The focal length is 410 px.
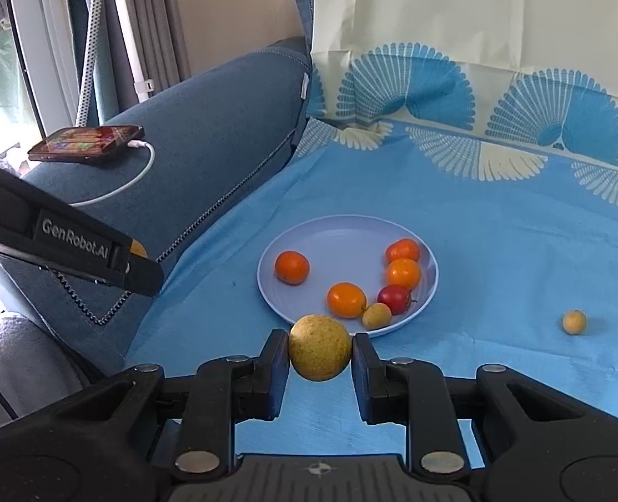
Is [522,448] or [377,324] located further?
[377,324]

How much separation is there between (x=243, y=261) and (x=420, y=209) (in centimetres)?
24.7

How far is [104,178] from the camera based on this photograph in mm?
394

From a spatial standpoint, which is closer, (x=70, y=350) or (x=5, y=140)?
(x=70, y=350)

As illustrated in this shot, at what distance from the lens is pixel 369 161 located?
0.66 m

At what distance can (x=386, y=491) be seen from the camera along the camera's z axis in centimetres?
5.1

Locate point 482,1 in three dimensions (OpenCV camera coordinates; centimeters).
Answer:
(29.2, -42.4, 57.0)

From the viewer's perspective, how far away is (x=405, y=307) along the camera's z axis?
400 millimetres

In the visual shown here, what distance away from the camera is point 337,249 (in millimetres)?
490

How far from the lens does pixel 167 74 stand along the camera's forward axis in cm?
101.1

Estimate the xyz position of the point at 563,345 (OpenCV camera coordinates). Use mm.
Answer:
(253, 95, 351)

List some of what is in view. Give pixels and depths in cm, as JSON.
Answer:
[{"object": "yellow speckled fruit", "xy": [319, 354], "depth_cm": 12.7}]

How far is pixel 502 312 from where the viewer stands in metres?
0.40

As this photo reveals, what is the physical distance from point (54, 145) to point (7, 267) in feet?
0.64

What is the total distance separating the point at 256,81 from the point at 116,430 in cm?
66.4

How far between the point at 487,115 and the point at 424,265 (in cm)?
37.9

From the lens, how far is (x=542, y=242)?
1.561 feet

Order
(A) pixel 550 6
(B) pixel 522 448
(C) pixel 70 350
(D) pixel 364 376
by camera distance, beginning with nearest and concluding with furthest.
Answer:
(B) pixel 522 448 < (D) pixel 364 376 < (C) pixel 70 350 < (A) pixel 550 6
